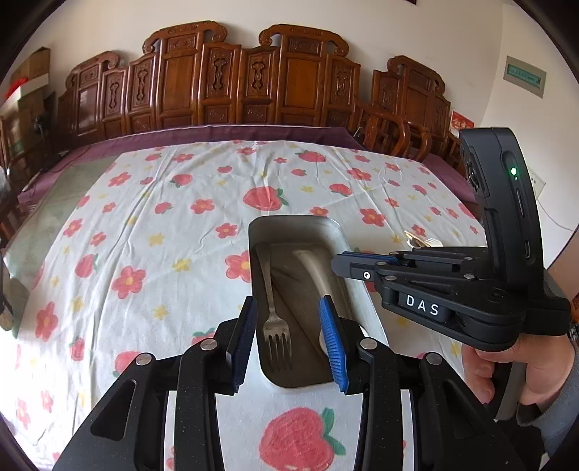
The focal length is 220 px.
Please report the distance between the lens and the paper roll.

There isn't a paper roll in this view.

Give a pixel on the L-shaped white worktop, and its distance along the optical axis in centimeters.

I can't tell, because I don't see any L-shaped white worktop.

What's the camera depth reading for the metal fork?

22.7 centimetres.

how far the spot at [385, 346] from the spot at [188, 316]

Around 22.6 centimetres, point to point.

